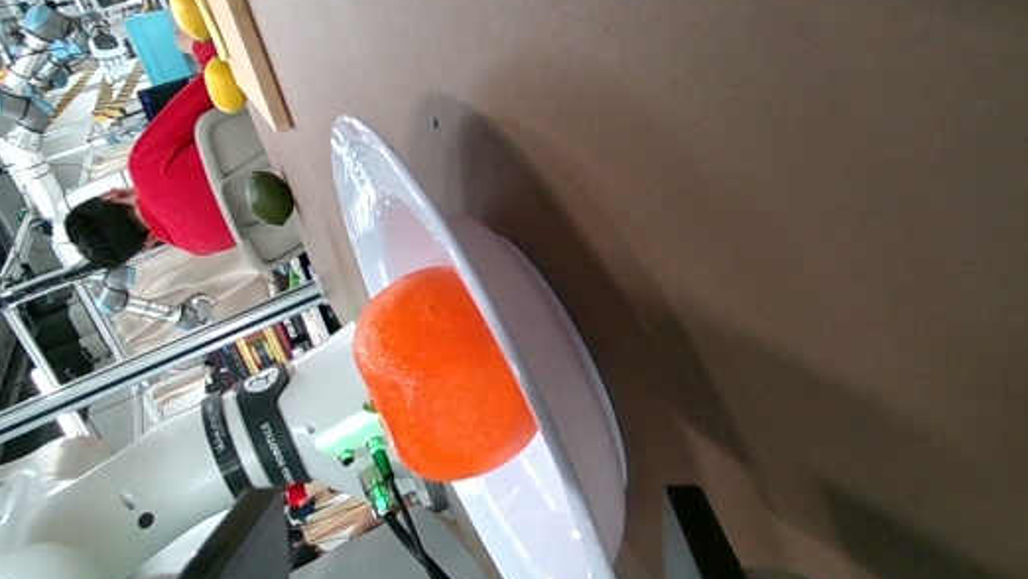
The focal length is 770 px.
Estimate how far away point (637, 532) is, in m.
0.256
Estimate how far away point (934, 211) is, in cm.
9.7
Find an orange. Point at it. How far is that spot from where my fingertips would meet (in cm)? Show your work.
Where the fingertips would meet: at (474, 507), depth ~ 16.4 cm
Orange: at (444, 375), depth ~ 23.4 cm
Ahead = object depth - fingertip depth = 23.4 - 16.4 = 7.0 cm
Right of the fingertips ~ -1.4 cm
Down from the fingertips ~ -1.5 cm
Distance = sqrt(ahead**2 + right**2 + down**2) = sqrt(7.0**2 + (-1.4)**2 + (-1.5)**2) = 7.3 cm
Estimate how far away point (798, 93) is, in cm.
11.1
